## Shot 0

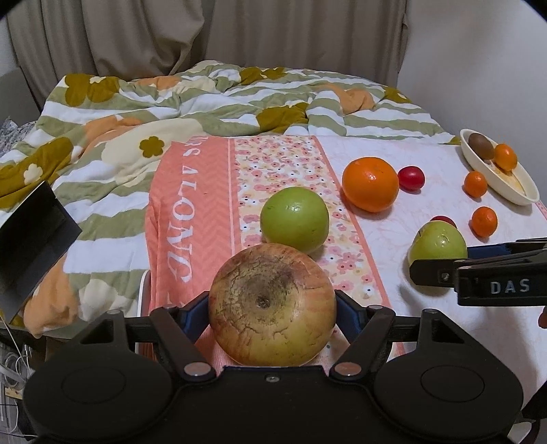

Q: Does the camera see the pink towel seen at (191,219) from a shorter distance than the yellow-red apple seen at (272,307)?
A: no
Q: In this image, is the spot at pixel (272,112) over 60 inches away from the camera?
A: no
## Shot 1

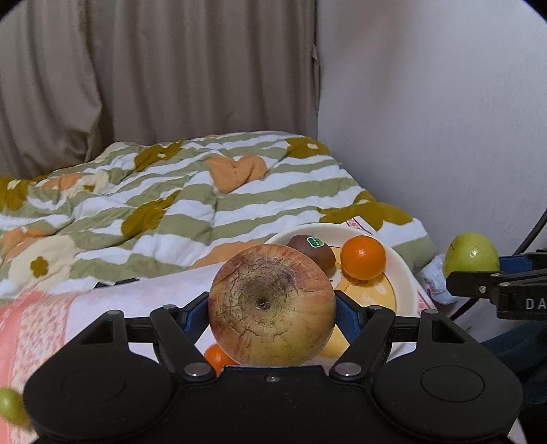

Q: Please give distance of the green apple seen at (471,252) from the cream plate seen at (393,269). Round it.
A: 6 inches
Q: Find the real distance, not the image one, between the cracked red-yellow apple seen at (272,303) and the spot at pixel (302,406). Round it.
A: 3 inches
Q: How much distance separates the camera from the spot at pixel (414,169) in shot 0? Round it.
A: 10 inches
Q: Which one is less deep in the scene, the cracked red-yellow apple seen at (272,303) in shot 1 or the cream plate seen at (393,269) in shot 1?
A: the cracked red-yellow apple
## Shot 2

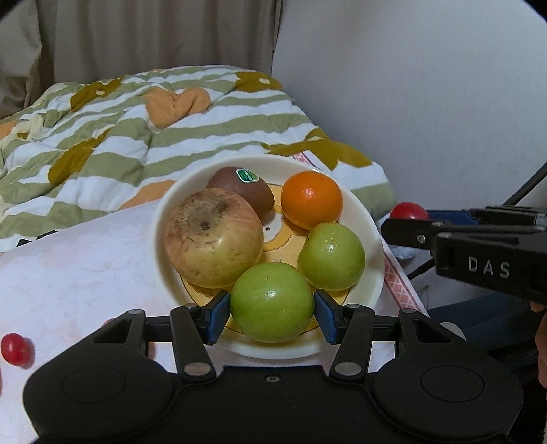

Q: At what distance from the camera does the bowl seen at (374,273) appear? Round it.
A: 8 inches
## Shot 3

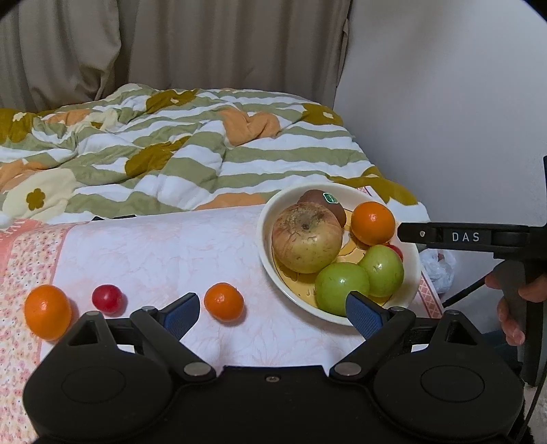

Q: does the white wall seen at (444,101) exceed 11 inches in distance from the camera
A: yes
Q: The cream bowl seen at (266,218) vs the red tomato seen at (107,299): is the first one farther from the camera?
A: yes
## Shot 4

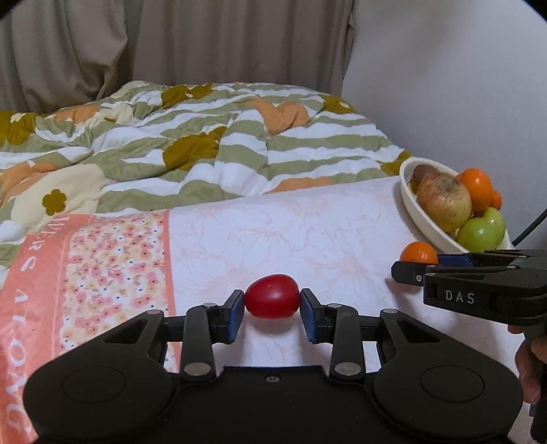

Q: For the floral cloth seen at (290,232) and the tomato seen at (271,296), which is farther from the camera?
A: the floral cloth
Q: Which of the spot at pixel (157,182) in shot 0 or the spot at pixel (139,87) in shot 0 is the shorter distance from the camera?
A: the spot at pixel (157,182) in shot 0
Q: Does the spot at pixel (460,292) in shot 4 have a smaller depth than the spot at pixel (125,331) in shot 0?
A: no
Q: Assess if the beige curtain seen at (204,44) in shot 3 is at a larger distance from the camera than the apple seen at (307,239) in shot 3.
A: yes
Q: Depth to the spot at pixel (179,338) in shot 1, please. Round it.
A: 3 inches
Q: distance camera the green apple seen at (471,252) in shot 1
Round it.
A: 6 inches
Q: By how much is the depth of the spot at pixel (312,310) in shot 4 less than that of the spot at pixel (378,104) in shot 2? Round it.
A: 21 inches
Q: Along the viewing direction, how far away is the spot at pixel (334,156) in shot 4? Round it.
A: 27 inches
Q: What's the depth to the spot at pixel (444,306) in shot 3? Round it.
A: 20 inches
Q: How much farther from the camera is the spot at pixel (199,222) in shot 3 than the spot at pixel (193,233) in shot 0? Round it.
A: 4 inches
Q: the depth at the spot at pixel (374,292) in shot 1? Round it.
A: 12 inches
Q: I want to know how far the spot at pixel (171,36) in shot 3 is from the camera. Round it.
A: 34 inches
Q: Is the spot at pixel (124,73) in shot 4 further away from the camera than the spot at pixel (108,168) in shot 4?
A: yes
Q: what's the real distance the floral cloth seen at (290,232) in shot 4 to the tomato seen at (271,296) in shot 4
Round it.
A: 4 inches
